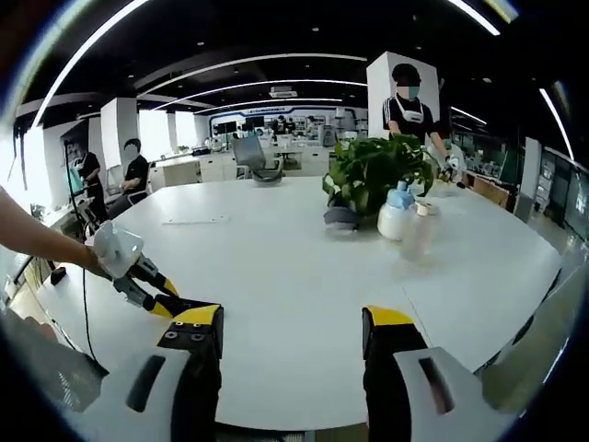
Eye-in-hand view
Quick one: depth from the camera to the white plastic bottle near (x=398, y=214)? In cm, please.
45.1 cm
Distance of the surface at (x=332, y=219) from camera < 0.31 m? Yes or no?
no
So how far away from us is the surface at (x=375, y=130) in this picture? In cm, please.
245.1 cm
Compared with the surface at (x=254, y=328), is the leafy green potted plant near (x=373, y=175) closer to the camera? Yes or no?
no
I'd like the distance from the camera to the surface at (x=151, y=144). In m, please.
3.764 m
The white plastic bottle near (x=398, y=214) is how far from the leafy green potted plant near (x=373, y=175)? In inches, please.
4.9 in
